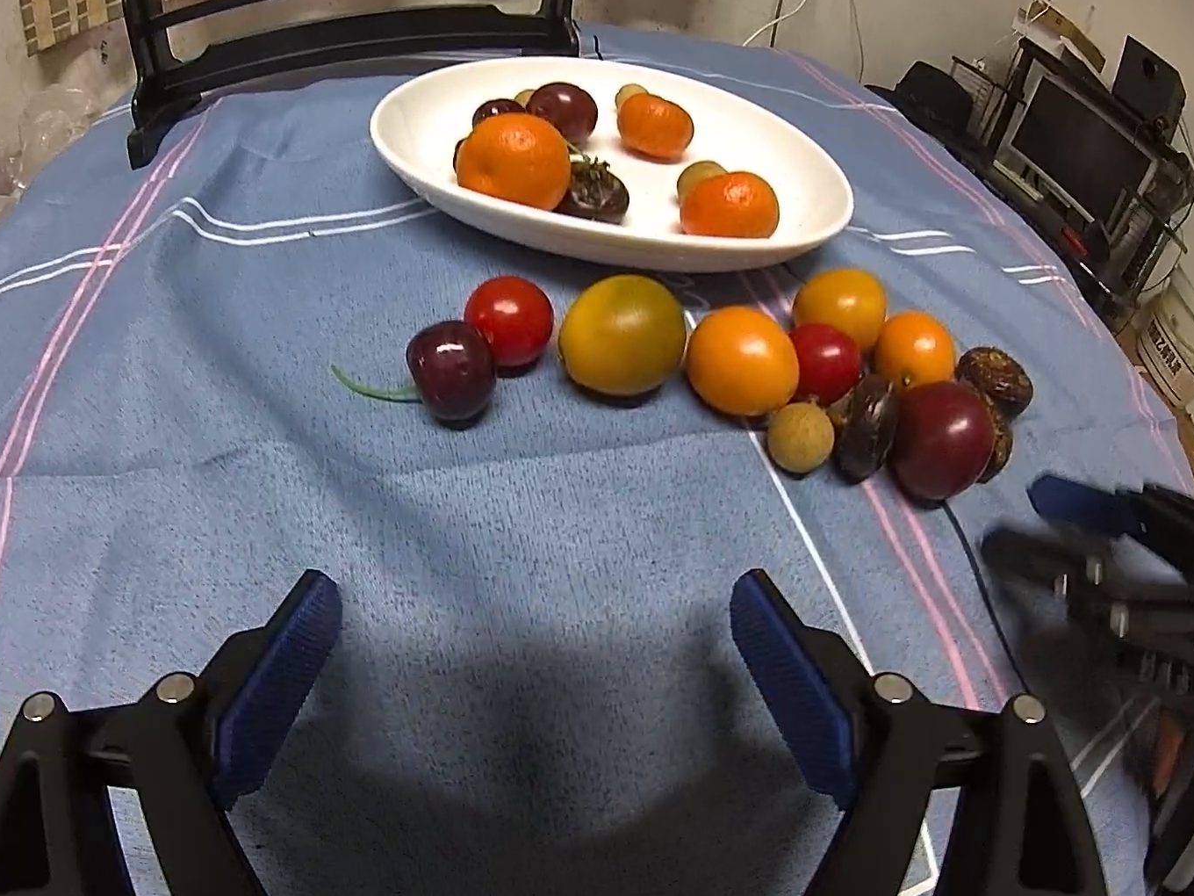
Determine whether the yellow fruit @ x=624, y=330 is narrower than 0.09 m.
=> yes
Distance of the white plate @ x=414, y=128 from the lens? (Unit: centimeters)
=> 25.4 cm
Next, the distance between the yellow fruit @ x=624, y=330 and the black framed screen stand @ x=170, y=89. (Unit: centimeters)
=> 43.2 cm
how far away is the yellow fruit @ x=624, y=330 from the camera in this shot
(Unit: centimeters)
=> 15.3 cm
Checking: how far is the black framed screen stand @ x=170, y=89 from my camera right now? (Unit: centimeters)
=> 29.7 cm
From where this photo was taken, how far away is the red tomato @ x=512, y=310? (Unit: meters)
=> 0.163 m
